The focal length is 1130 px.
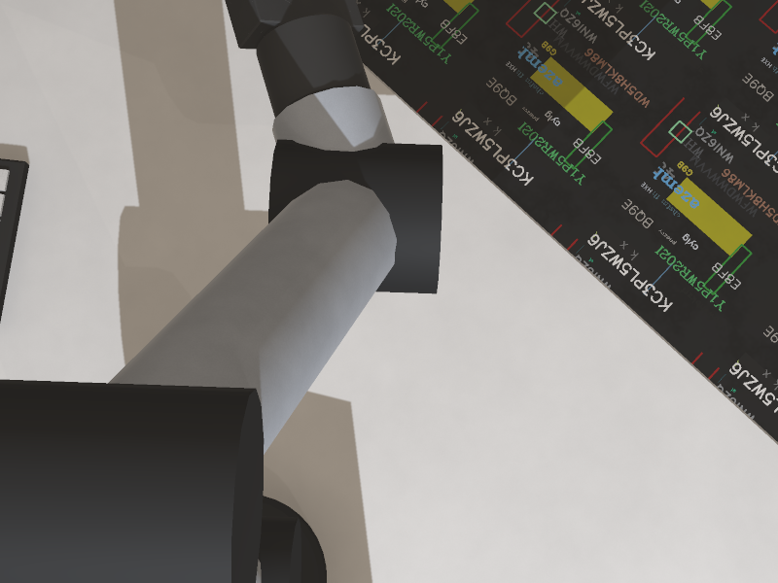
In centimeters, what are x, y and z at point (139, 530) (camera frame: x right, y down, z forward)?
(-8.3, 8.0, 37.6)

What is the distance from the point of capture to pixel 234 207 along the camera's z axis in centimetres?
85.3

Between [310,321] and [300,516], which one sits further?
[300,516]

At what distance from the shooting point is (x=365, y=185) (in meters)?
0.639

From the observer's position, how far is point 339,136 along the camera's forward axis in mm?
657

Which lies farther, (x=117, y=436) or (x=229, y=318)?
(x=229, y=318)

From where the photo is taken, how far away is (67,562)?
1.242 feet

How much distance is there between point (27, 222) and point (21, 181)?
3.2 cm

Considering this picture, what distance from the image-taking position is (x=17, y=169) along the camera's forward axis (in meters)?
0.844

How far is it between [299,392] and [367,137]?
210mm

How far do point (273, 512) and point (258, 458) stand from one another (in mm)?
343

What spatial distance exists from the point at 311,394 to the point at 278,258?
11.77 inches

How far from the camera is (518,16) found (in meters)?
1.726

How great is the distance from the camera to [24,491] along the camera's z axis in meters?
0.379

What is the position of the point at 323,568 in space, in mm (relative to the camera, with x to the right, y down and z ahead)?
(-45, 190, 771)

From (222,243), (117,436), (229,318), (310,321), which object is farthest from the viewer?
(222,243)

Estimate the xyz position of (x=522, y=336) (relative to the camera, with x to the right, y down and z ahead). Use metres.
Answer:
(0.099, 0.034, 0.834)

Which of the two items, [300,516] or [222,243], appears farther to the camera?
[222,243]

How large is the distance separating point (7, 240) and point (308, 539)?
1.032ft

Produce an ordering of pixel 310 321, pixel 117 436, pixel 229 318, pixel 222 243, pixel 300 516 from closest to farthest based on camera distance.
pixel 117 436, pixel 229 318, pixel 310 321, pixel 300 516, pixel 222 243

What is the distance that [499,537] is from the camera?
0.806m

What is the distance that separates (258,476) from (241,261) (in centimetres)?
13.1

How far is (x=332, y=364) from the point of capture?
2.723ft
